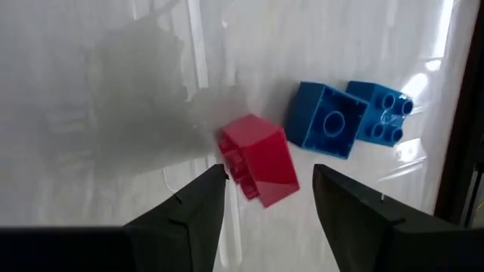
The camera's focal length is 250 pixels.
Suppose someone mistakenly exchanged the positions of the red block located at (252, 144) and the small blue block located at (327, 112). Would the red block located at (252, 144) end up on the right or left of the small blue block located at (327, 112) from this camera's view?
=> right
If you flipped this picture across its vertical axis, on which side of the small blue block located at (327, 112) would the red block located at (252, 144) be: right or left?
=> right
